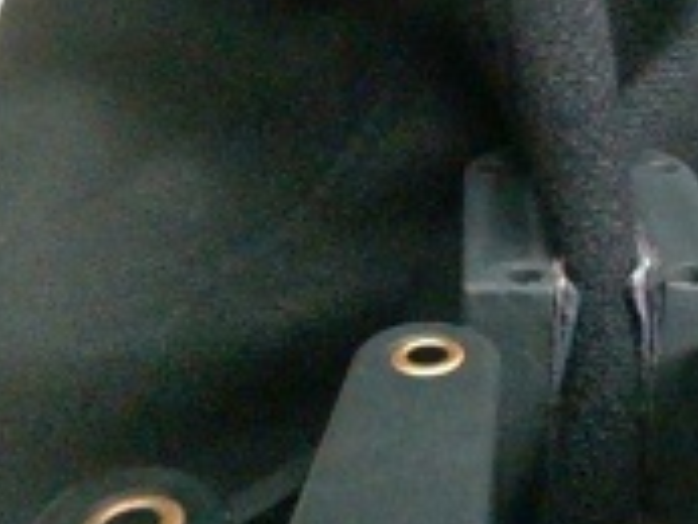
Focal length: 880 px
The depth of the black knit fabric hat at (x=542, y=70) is 9.0 centimeters.
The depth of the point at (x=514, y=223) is 9.0 centimeters.
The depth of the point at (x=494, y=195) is 9.5 centimeters.
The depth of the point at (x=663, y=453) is 8.2 centimeters.
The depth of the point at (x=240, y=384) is 11.8 centimeters.
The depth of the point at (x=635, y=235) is 8.5 centimeters.
